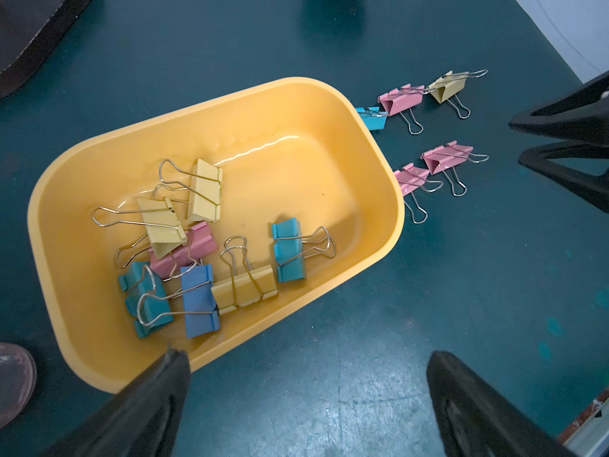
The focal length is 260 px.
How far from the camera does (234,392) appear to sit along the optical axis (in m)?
0.21

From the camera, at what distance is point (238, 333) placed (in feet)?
0.53

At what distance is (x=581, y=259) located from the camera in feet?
0.96

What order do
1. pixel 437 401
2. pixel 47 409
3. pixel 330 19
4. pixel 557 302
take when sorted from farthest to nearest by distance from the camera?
pixel 330 19
pixel 557 302
pixel 47 409
pixel 437 401

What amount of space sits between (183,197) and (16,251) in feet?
0.44

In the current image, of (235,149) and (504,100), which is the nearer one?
(235,149)

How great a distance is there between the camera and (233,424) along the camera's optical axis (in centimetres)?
20.5

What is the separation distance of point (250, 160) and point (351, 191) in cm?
10.6

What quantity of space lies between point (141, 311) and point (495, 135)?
428mm

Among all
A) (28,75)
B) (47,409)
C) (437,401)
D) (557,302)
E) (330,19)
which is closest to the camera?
(437,401)

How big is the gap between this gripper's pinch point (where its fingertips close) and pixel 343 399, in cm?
15.5

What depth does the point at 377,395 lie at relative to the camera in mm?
225

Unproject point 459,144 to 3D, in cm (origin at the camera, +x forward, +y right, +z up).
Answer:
(31.2, 19.3, 9.8)

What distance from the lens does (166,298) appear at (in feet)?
0.67

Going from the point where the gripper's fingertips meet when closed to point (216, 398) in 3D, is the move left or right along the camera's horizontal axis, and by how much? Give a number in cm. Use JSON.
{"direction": "left", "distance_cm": 7.1}

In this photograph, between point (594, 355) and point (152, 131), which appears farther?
point (594, 355)

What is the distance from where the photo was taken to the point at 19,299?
20.6cm

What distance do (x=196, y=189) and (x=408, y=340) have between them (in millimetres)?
233

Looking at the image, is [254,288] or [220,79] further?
[220,79]

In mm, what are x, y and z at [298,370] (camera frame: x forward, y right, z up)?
(221, -5, -113)

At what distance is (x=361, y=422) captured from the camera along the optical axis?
0.22m

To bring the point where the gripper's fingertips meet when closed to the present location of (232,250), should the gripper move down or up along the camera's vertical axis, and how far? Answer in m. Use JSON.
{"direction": "up", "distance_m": 0.029}

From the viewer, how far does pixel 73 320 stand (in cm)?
15.6

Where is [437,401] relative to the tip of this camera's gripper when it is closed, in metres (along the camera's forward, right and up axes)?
(-0.005, 0.046, -0.009)

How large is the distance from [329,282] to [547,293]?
0.27m

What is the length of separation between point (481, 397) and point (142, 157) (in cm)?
24.5

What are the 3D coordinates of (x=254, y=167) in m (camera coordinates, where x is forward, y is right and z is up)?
(0.259, -0.051, 0.058)
